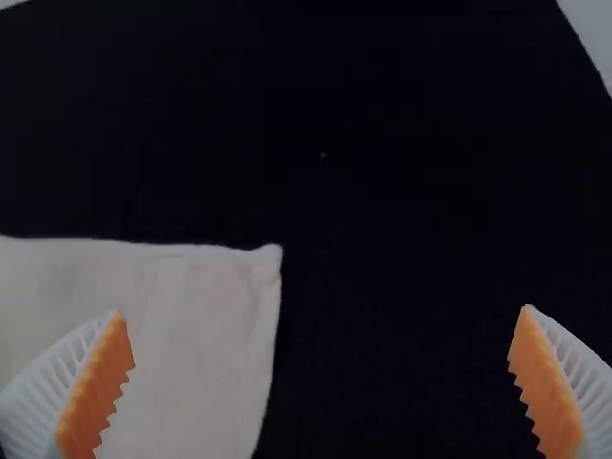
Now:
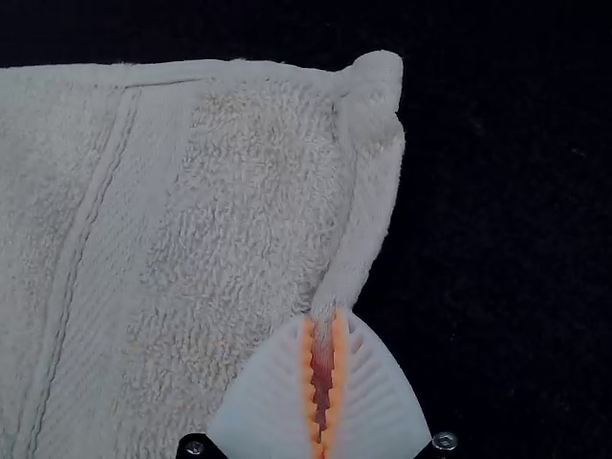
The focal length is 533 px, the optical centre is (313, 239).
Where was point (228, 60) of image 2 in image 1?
[188, 243]
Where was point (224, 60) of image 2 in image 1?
[186, 243]
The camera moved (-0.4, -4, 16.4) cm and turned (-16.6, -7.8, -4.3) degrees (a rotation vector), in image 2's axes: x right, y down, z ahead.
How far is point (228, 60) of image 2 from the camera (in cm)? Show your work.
In image 1: (188, 243)
Lens distortion: too large to triangulate
Depth by eye ≈ 14.7 cm
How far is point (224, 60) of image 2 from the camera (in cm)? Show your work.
In image 1: (186, 243)
Lens distortion: too large to triangulate
Depth by eye ≈ 14.7 cm
